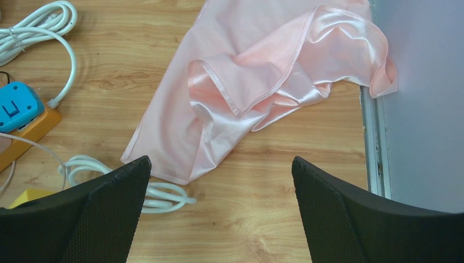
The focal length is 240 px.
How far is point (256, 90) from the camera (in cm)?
32.1
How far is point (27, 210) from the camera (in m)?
0.064
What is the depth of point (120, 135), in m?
0.366
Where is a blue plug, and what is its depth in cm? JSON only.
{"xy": [16, 107], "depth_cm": 32.6}
